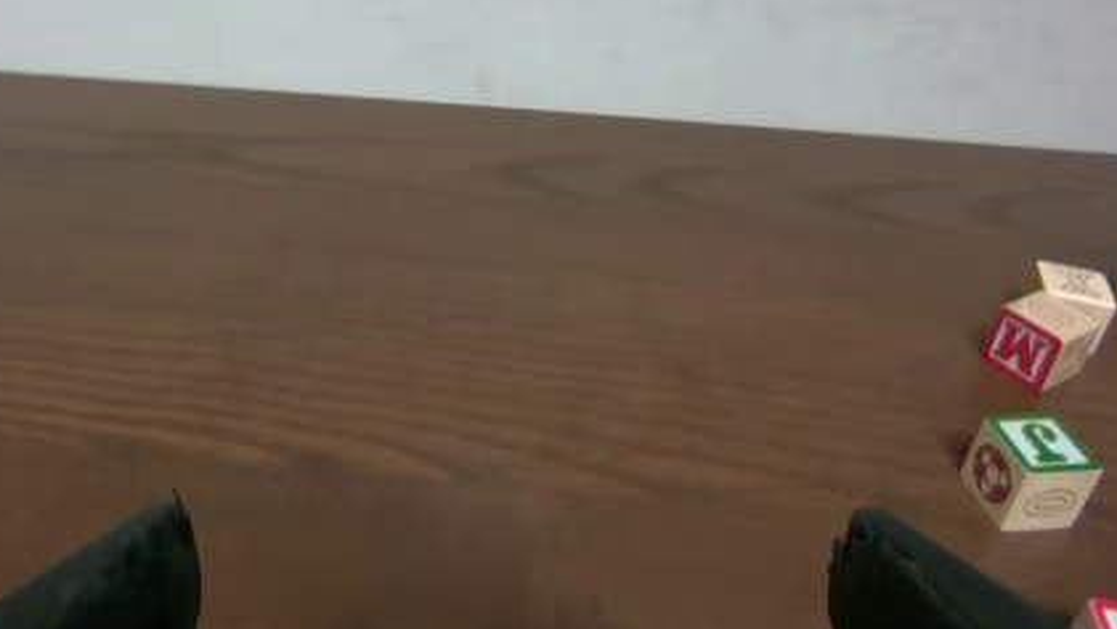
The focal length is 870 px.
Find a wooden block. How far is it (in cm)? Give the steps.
Location: (1028, 471)
Endpoints: (988, 512), (1068, 431)
Size in pixels = √((1068 - 988)² + (512 - 431)²) = 114 px
Actual size ≈ 4.1 cm
Distance = focal length × actual size / size in pixels = 870 × 4.1 / 114 = 31.3 cm
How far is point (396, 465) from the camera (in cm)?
32.1
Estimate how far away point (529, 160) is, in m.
0.543
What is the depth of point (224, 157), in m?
0.526
